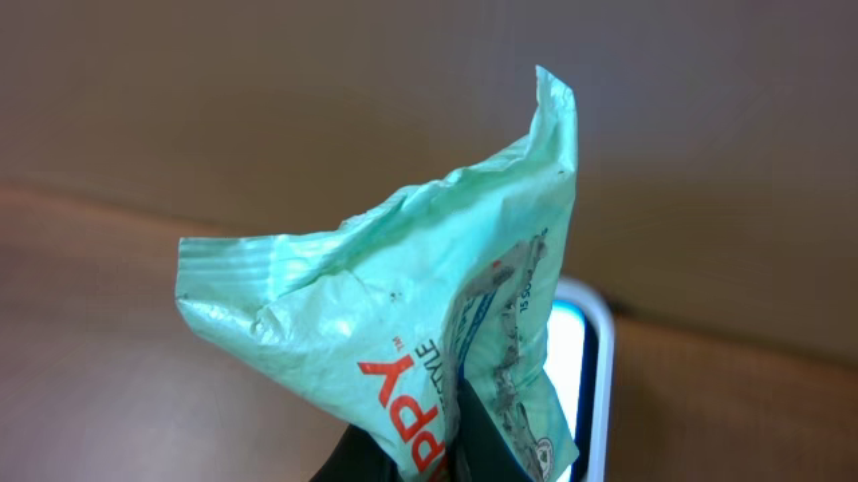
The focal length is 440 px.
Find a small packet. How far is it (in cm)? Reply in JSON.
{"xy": [373, 309], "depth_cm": 6.8}
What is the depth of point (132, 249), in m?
0.328
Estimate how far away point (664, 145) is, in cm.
18.1
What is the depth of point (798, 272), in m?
0.218
